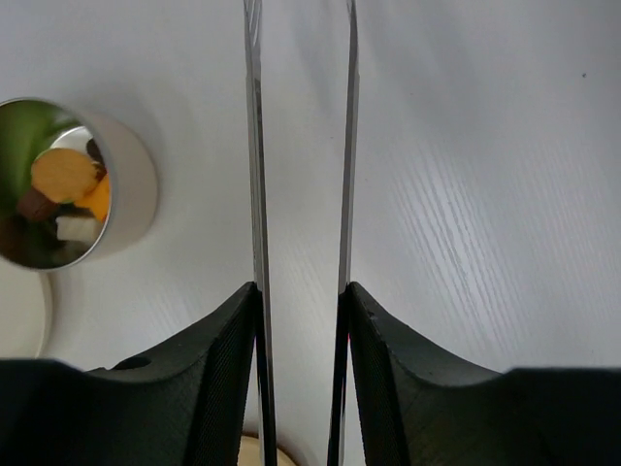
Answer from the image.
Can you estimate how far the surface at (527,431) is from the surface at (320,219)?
~25.9 centimeters
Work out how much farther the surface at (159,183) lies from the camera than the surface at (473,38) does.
~4.2 centimeters
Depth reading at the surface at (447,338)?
~28.9 centimeters
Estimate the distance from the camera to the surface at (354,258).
~29.1 centimeters
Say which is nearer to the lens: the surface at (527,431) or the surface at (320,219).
the surface at (527,431)
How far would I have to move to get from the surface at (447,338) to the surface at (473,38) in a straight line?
~21.7 centimeters
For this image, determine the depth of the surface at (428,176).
~27.7 centimeters
